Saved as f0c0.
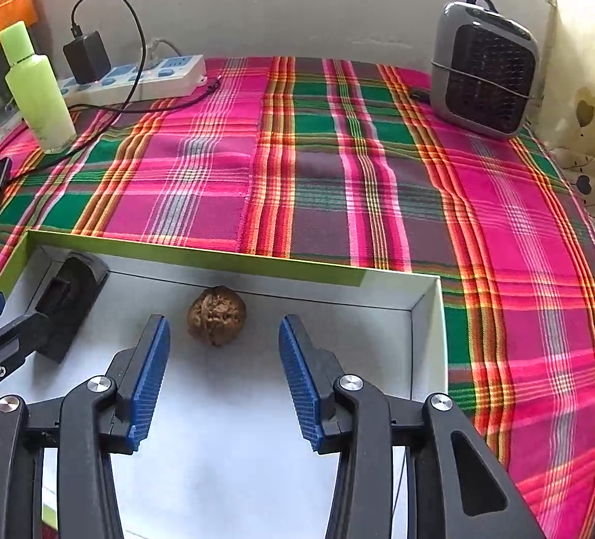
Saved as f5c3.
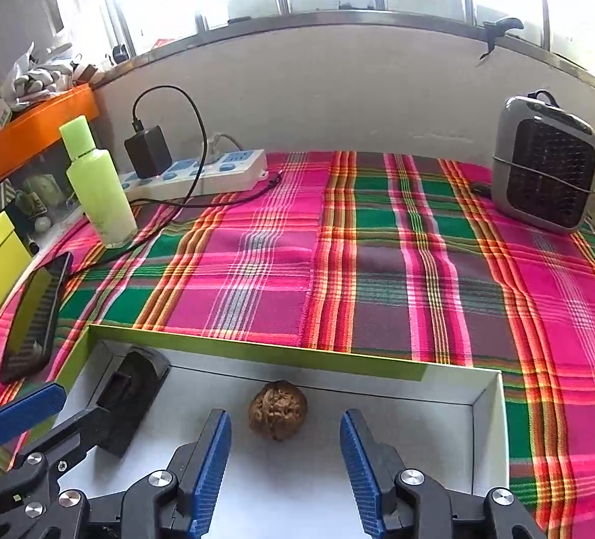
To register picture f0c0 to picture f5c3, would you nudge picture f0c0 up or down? Down.
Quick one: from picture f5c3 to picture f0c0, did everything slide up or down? Up.
